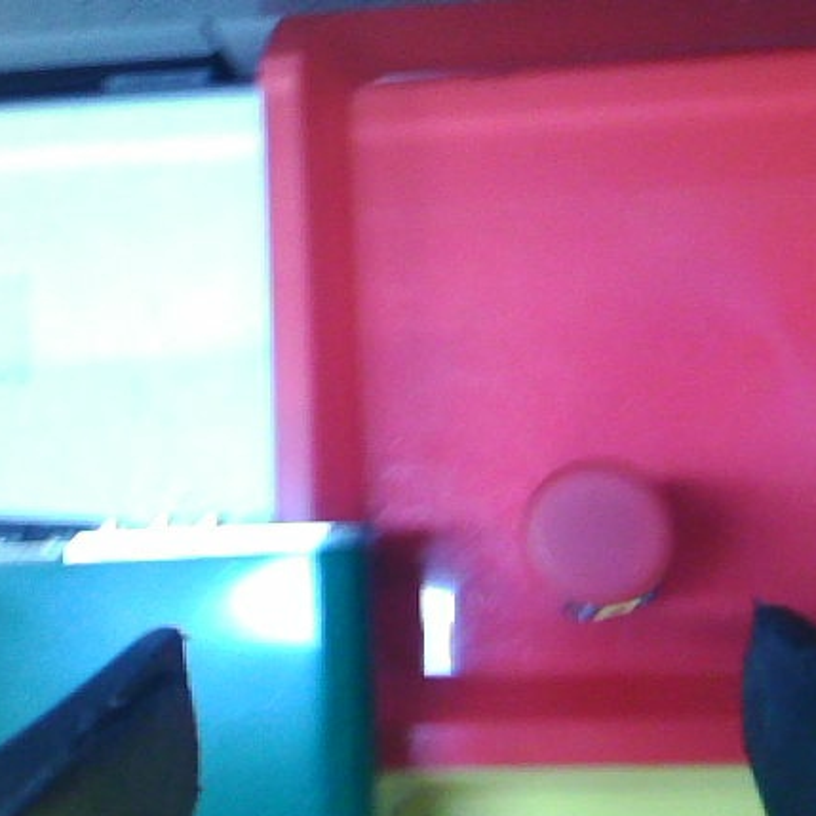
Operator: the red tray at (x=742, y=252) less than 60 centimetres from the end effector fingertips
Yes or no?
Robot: yes
